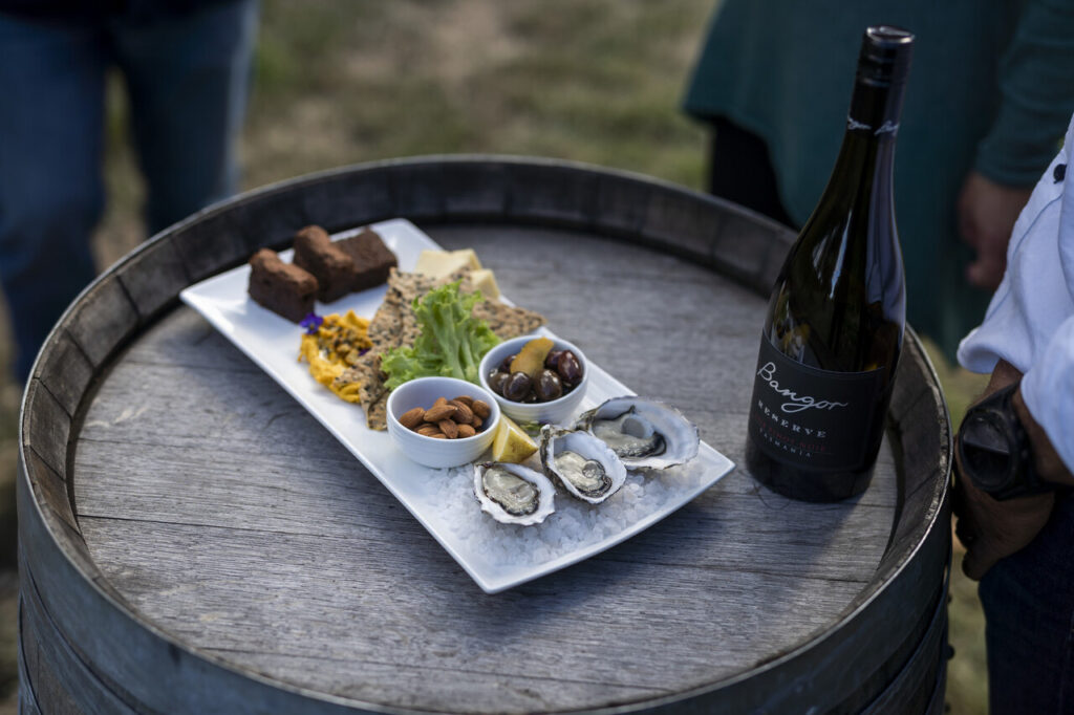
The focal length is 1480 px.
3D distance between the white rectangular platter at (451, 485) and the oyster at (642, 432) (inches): 4.9
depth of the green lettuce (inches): 38.3
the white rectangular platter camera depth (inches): 34.9
